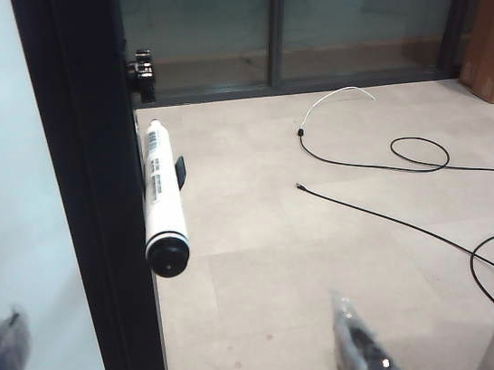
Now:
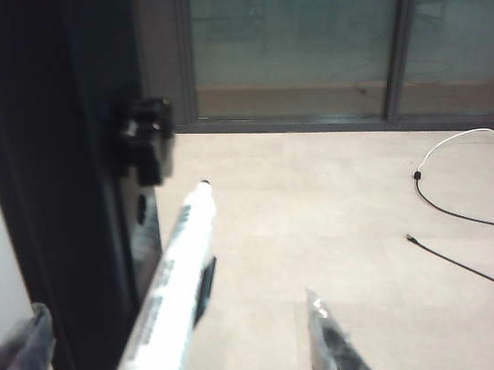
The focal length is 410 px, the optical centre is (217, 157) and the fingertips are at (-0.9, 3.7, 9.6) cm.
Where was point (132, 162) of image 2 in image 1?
[136, 89]
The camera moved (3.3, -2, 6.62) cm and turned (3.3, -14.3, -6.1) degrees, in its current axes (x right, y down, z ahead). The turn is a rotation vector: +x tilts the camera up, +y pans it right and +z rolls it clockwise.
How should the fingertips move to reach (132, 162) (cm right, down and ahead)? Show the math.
Match in image 1: (136, 89)
Lens distortion: small
Without the rotation = (136, 89) rotated by (-3.3, 14.3, 6.1) degrees = (246, 111)
Parallax in x = 246 - 132 = 114 px
Pixels from centre = 246 - 217 = 29 px
Depth = (focal length * move right - pixels from centre * move ahead) / parallax = (410 * 3.3 - 29 * 6.62) / 114 = (1353 - 191.98) / 114 = 1161.02 / 114 = 10.2 cm
Right of the camera = (x - centre x) * depth / focal length = (132 - 217) * 10.2 / 410 = -2.1 cm
Down from the camera = (y - centre y) * depth / focal length = (162 - 157) * 10.2 / 410 = 0.1 cm
Offset = (right, down, depth) - fingertips = (-2.1, 0.1, 10.2) - (-0.9, 3.7, 9.6) = (-1.2, -3.6, 0.6) cm
Would closing now pinch that exact spot? no
